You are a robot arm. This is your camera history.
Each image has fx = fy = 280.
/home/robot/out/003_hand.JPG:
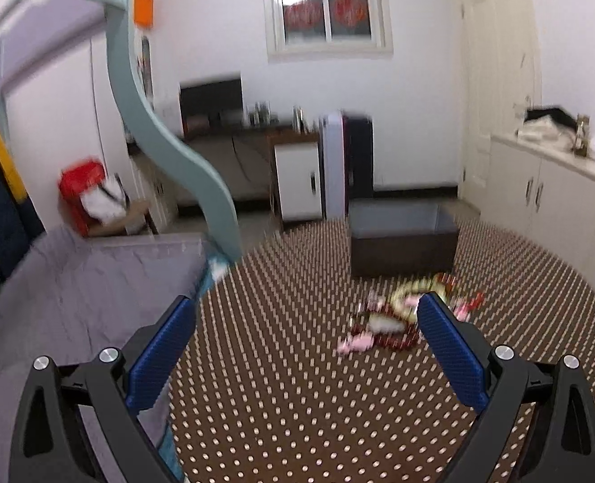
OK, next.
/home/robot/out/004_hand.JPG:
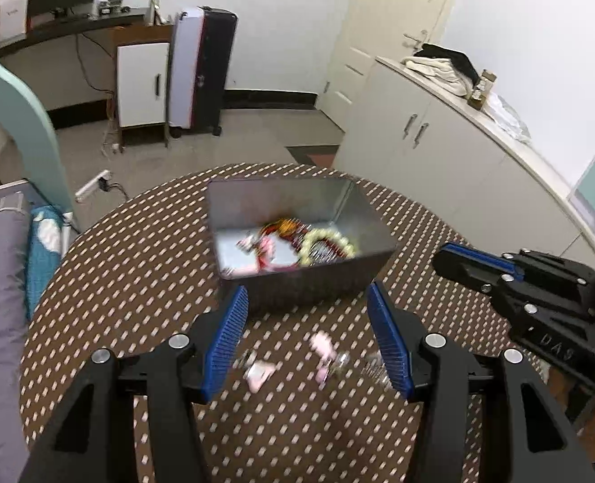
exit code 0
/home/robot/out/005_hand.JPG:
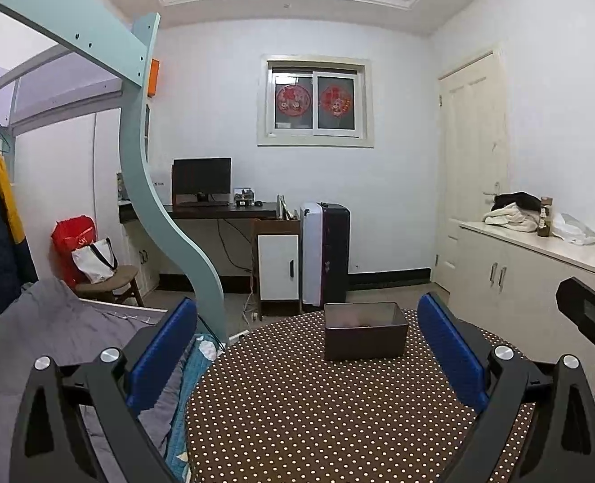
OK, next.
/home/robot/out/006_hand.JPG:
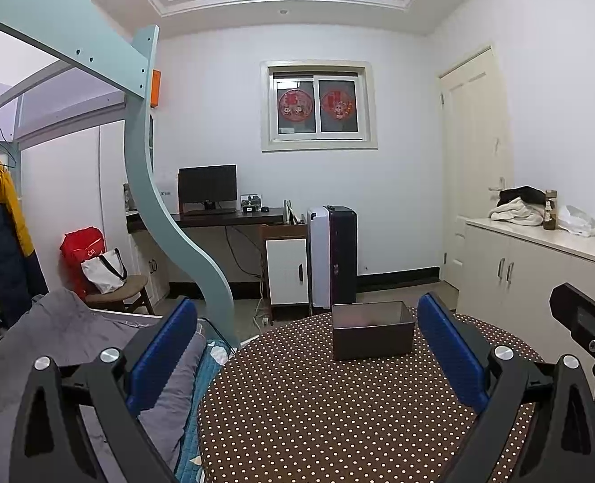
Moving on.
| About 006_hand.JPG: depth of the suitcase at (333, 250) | 1.9 m. |
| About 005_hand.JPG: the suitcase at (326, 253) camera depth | 1.9 m. |
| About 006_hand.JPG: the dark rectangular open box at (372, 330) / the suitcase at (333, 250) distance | 1.5 m. |
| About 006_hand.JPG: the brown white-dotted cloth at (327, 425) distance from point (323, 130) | 2.4 m. |
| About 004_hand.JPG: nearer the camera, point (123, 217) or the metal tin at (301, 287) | The metal tin at (301, 287). |
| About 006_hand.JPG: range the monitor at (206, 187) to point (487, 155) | 2.2 m. |
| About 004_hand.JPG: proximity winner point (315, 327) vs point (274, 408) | Point (274, 408). |
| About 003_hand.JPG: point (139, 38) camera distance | 1.5 m. |
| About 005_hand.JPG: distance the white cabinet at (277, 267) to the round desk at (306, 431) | 1.5 m. |
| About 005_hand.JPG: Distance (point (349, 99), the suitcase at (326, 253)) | 1.4 m. |
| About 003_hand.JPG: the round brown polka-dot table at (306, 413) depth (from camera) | 0.2 m. |
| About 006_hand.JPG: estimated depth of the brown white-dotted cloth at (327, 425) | 0.3 m. |
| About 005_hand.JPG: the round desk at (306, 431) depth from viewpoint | 0.3 m. |
